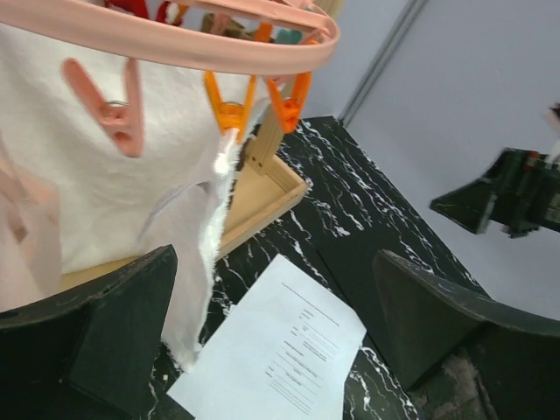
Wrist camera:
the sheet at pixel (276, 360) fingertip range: 16.7 in.
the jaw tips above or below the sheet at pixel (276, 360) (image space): Above.
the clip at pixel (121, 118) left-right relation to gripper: Left.
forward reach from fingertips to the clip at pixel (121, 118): 2.9 in.
